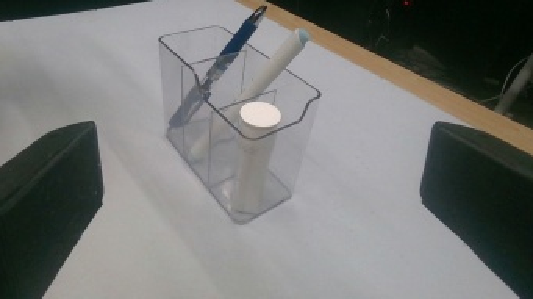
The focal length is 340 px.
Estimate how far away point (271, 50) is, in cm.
49.5
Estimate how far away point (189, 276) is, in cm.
21.9
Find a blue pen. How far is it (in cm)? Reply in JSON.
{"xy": [199, 96], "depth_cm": 23.7}
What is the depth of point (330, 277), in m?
0.223
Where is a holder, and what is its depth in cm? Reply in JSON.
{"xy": [210, 138], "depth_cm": 24.1}
